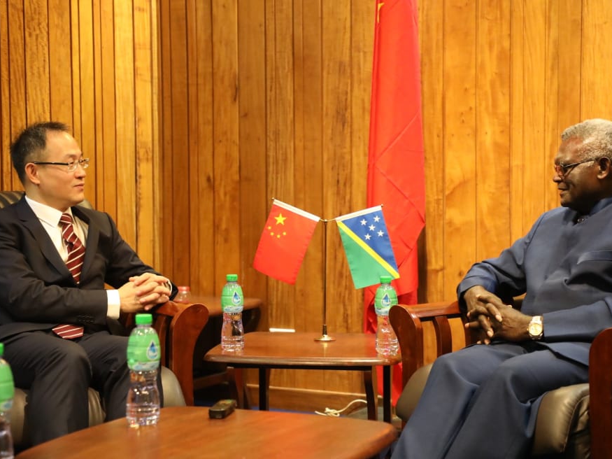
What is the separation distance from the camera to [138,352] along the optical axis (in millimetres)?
2076

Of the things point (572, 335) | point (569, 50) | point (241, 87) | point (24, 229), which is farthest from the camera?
point (241, 87)

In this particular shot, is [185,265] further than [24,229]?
Yes

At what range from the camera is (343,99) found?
3.79 metres

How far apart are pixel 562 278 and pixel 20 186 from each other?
2222 mm

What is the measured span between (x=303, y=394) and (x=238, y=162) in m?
1.20

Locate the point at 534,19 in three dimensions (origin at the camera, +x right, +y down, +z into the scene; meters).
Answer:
(0.97, -0.89, 3.41)

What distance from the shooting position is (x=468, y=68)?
3.54m

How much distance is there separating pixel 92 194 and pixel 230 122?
77 cm

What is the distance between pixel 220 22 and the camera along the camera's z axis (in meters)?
4.05

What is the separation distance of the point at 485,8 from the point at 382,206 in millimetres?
978

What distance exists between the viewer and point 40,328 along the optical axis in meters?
2.61

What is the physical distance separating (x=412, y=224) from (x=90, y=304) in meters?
1.43

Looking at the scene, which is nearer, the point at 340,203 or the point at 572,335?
the point at 572,335

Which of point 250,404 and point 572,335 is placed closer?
point 572,335

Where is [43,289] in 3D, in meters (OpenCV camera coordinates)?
(-0.85, 0.19, 2.62)

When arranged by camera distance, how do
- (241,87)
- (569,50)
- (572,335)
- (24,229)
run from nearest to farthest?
(572,335)
(24,229)
(569,50)
(241,87)

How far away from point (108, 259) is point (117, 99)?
118cm

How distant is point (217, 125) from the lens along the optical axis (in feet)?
13.4

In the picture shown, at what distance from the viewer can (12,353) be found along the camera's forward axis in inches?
97.6

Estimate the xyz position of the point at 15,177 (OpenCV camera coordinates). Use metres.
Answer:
(-1.22, -0.22, 3.39)

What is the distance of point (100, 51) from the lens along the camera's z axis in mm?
3830

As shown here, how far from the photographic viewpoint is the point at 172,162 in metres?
4.20
